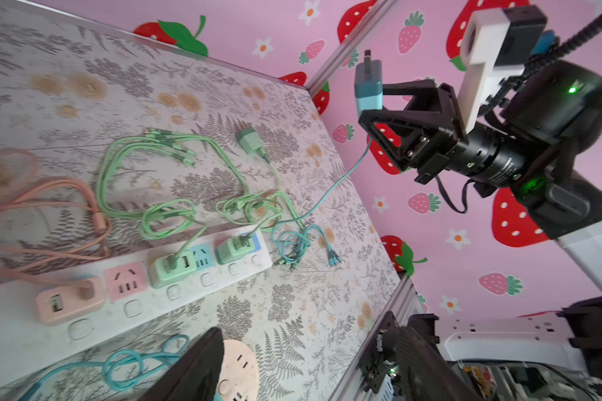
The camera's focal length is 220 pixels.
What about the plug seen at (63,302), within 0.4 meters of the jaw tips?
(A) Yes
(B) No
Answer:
A
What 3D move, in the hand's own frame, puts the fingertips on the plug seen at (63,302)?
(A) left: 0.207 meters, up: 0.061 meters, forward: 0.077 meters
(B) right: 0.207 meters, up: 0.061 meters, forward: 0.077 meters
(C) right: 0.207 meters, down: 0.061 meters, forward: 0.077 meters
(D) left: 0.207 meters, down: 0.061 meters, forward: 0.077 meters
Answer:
D
